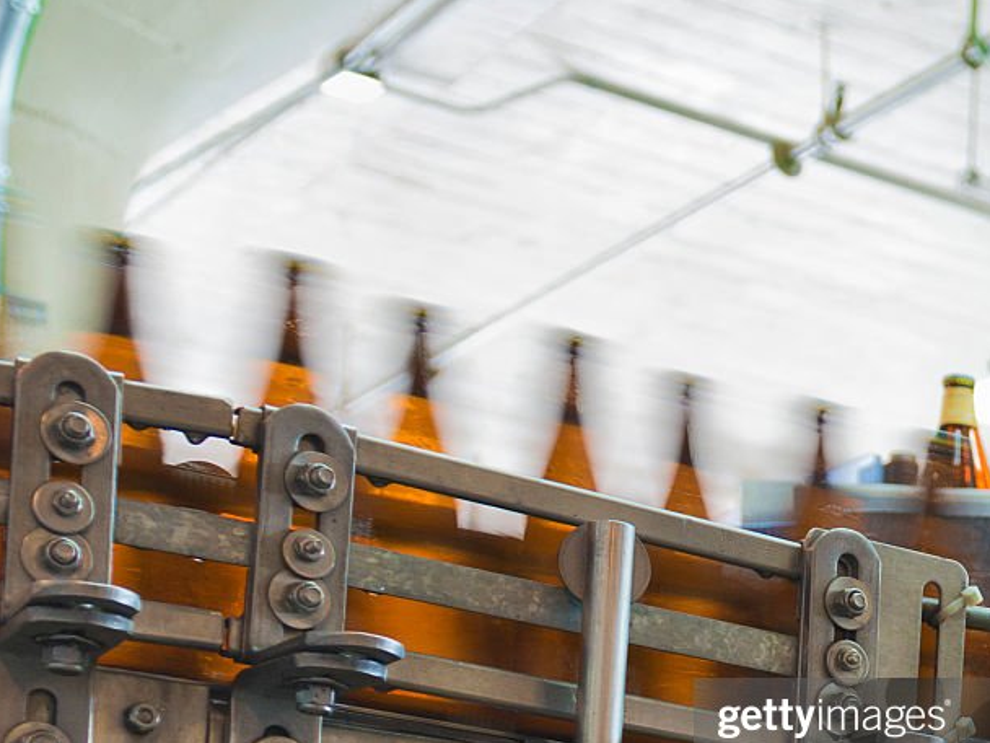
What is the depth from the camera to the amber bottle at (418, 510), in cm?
86.4
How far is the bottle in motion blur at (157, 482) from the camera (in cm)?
81.2
